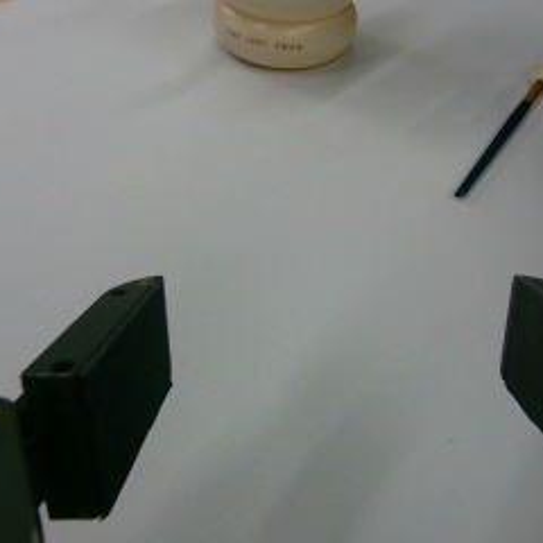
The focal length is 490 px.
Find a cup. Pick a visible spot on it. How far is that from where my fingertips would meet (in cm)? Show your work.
Where the fingertips would meet: at (340, 304), depth ≈ 11.4 cm
Cup: at (286, 28), depth ≈ 30.8 cm
Ahead = object depth - fingertip depth = 30.8 - 11.4 = 19.4 cm
Right of the fingertips ≈ -1.8 cm
Down from the fingertips ≈ -16.1 cm
Distance = √(ahead² + right² + down²) = √(19.4² + (-1.8)² + (-16.1)²) = 25.3 cm
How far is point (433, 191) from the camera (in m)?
0.268
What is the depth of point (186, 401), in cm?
17.7
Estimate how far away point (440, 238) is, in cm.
24.5
